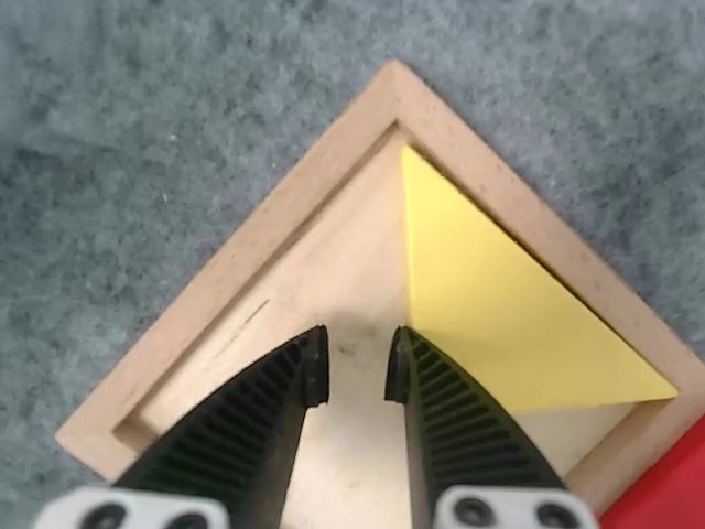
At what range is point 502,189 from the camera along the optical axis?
0.129m

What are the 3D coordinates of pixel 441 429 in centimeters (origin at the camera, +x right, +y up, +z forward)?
(1.7, -3.1, 9.1)

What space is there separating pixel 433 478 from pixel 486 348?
56mm

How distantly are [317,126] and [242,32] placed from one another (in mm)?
28

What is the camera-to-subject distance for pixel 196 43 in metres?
0.121

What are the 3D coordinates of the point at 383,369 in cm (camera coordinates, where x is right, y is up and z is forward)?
(1.0, -3.0, 13.5)

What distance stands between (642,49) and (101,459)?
0.172m

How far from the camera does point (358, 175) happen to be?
127mm

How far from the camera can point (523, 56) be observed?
0.126 metres

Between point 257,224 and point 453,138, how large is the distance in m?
0.053

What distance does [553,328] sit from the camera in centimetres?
13.0

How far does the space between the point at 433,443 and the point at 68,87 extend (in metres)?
0.115

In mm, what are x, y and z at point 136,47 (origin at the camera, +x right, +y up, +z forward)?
(-51, 51, 121)

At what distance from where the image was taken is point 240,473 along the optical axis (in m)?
0.081

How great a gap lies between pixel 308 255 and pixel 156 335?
4.2 cm

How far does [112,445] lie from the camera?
126mm

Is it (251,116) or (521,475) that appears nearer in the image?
(521,475)

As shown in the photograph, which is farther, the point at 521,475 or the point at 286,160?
the point at 286,160

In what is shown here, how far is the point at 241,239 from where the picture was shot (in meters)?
0.124

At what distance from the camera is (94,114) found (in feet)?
0.401

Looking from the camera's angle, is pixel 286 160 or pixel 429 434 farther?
pixel 286 160
